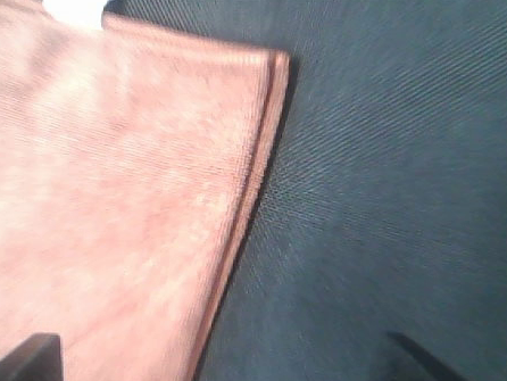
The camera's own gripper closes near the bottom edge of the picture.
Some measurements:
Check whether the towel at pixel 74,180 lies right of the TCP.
nope
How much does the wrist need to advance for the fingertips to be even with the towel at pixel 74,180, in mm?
approx. 147 mm
